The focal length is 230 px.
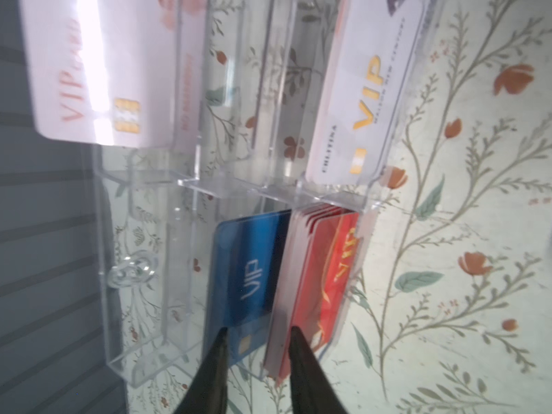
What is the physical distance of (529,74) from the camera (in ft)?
0.340

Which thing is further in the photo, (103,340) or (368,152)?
(103,340)

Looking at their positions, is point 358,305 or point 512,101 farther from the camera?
point 358,305

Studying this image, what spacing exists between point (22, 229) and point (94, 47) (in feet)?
0.942

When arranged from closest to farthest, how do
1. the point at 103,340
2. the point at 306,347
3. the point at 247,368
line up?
the point at 306,347
the point at 247,368
the point at 103,340

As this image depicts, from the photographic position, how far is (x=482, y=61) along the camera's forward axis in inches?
4.29

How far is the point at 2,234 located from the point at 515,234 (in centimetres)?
41.6

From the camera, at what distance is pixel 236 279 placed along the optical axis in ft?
0.356

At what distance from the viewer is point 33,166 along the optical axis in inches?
9.35

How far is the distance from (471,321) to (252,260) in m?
0.118

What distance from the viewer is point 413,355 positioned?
0.144m

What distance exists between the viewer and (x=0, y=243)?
224 millimetres

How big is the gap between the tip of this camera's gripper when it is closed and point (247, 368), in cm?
14.5

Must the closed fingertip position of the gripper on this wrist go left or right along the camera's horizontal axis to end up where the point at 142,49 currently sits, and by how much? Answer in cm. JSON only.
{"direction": "left", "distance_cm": 4.0}

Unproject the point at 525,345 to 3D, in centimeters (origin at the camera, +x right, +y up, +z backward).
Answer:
(11.9, -6.2, -12.1)

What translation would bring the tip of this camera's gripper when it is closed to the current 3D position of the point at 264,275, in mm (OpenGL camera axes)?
(2, 17, -29)

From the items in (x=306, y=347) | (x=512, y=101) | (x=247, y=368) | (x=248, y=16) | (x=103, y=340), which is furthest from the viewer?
(x=103, y=340)

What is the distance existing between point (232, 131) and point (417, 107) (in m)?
0.114

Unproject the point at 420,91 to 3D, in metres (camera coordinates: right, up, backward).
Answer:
(0.070, 0.053, -0.120)

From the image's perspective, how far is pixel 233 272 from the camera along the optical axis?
4.12 inches

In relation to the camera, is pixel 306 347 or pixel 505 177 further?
pixel 505 177

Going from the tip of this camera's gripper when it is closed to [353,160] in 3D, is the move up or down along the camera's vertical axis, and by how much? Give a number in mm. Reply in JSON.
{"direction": "up", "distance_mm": 70}

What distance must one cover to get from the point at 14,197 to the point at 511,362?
419 mm

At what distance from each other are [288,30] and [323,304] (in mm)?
148

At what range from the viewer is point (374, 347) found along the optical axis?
15.4 centimetres

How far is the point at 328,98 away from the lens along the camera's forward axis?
0.089 meters

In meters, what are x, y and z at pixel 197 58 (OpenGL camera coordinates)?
(-0.031, 0.054, -0.088)
